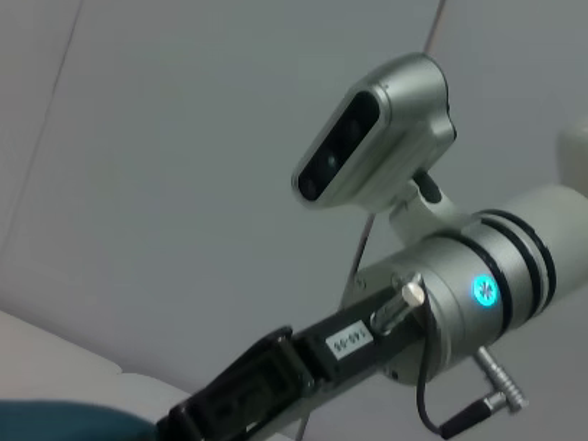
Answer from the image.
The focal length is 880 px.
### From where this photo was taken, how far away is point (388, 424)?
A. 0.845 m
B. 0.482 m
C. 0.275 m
A. 0.845 m

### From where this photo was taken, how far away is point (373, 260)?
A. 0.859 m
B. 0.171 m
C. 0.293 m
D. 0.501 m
A. 0.859 m

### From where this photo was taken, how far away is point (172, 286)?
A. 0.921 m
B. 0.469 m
A. 0.921 m

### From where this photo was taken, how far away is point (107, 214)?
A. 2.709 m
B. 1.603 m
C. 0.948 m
C. 0.948 m

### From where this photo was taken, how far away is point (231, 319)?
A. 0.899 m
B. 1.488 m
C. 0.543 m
A. 0.899 m

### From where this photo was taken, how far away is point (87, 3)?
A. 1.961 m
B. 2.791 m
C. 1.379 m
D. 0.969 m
D. 0.969 m

